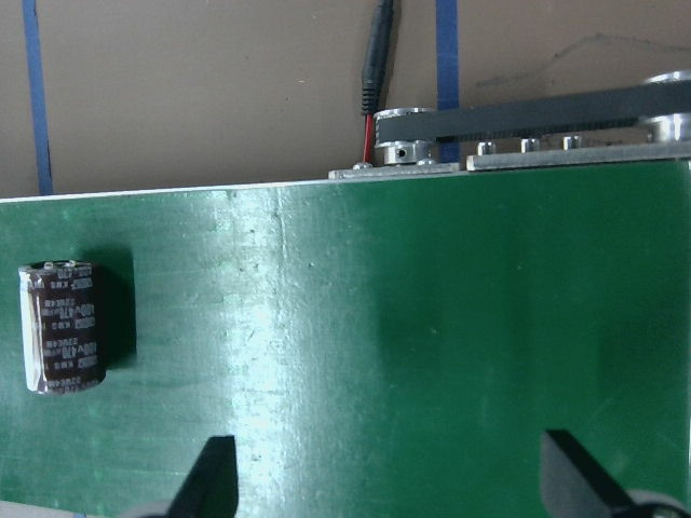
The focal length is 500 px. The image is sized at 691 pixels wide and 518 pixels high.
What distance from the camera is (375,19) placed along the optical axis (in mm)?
236

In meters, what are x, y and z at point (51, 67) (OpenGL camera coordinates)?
(-0.177, 0.111, -0.292)

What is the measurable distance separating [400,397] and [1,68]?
0.307 metres

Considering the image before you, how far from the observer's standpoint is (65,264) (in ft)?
0.701

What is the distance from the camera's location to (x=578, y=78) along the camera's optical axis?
0.221 metres

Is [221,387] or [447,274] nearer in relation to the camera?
[447,274]

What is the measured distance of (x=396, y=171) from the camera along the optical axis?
0.185 meters

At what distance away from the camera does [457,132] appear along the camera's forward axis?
0.629 ft

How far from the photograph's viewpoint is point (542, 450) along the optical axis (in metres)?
0.144

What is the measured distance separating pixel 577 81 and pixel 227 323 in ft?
0.611

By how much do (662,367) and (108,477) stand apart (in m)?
0.236

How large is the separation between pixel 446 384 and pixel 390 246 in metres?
0.056

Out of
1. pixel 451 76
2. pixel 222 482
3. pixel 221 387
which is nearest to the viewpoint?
pixel 222 482

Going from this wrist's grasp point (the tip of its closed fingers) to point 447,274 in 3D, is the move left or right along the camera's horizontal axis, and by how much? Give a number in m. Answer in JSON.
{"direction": "right", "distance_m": 0.024}

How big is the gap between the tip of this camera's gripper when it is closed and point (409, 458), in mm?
39

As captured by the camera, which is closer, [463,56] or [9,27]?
[463,56]

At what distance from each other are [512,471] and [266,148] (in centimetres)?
18.9

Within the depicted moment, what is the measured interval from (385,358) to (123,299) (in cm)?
12.0

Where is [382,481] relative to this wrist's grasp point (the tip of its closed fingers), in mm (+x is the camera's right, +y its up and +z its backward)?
(1, -29, -36)

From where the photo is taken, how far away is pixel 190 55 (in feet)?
0.881

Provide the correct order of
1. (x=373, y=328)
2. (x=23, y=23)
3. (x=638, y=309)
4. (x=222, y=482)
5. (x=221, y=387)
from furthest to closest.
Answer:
(x=23, y=23) → (x=221, y=387) → (x=373, y=328) → (x=638, y=309) → (x=222, y=482)

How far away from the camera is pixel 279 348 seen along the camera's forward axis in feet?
0.670

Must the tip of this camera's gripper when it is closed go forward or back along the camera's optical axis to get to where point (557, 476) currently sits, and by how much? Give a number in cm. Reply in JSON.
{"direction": "back", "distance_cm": 2.6}

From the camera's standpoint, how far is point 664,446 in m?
0.169

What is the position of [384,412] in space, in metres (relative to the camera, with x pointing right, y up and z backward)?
(0.013, -0.061, -0.194)

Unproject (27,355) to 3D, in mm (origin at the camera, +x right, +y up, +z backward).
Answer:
(-136, -42, -208)

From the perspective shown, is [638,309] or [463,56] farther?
[463,56]
